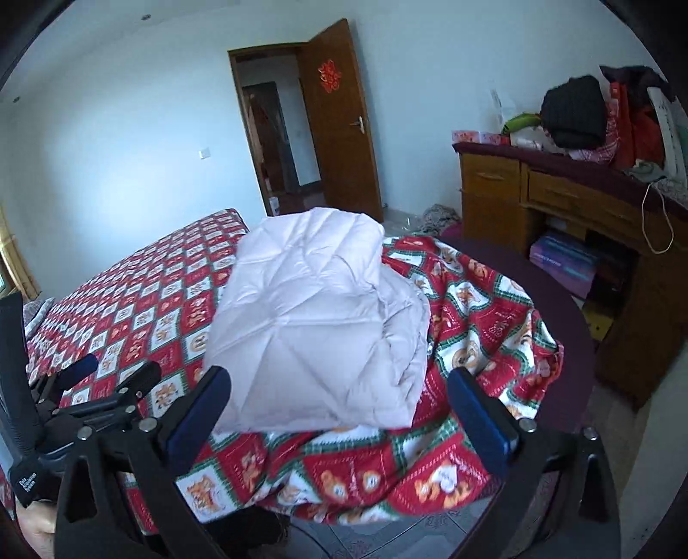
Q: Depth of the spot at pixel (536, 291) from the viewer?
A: The estimated depth of the spot at pixel (536, 291) from the camera is 0.360 meters.
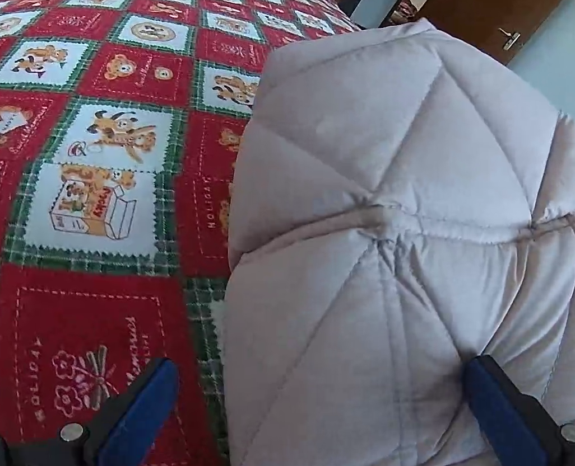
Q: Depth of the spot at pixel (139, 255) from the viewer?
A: The estimated depth of the spot at pixel (139, 255) from the camera is 0.148 meters.
